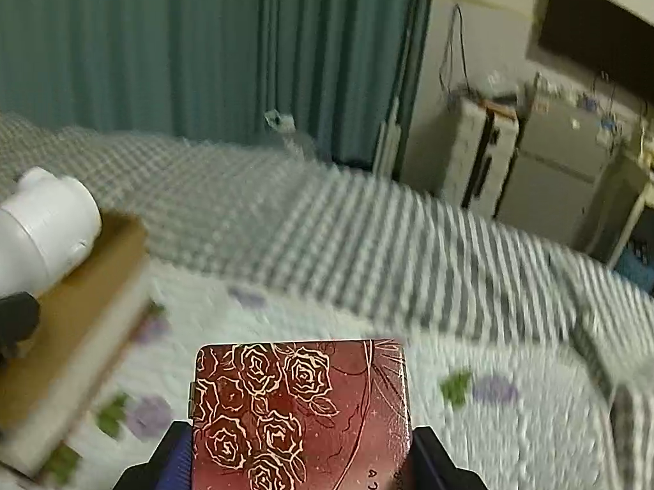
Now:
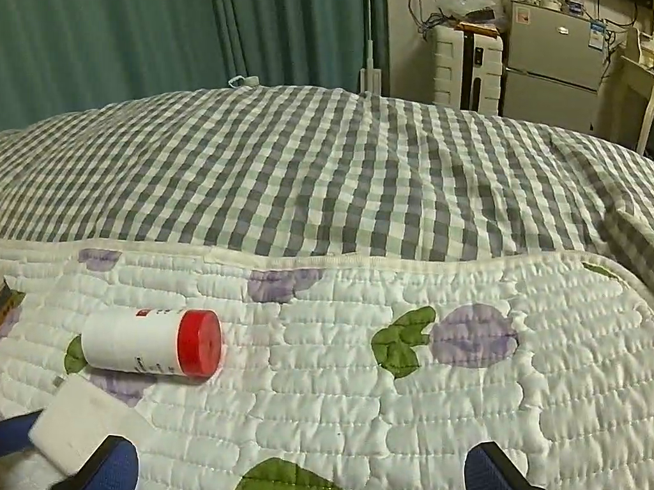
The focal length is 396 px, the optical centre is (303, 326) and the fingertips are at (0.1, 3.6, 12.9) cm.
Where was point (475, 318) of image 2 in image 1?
[494, 381]
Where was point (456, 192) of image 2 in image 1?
[487, 297]
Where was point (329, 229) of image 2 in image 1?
[412, 313]
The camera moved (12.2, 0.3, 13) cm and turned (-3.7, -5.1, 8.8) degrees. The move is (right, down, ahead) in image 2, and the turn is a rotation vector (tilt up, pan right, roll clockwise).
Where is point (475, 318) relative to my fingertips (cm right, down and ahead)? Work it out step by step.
In image 1: (494, 381)
Lens distortion: too large to triangulate
Estimated depth: about 18.4 cm
Right of the camera: about 8.6 cm
Down from the camera: about -0.4 cm
Offset = (right, down, depth) - fingertips = (8.6, -0.4, 18.4) - (0.1, 3.6, 12.9) = (8.5, -4.0, 5.5) cm
Between the fingers? no
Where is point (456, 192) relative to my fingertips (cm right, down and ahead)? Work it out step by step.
In image 1: (487, 297)
Lens distortion: too large to triangulate
Estimated depth: about 24.7 cm
Right of the camera: about 10.6 cm
Down from the camera: about -9.3 cm
Offset = (right, down, depth) - fingertips = (10.6, -9.3, 24.7) - (0.1, 3.6, 12.9) = (10.5, -12.9, 11.8) cm
Between the fingers? no
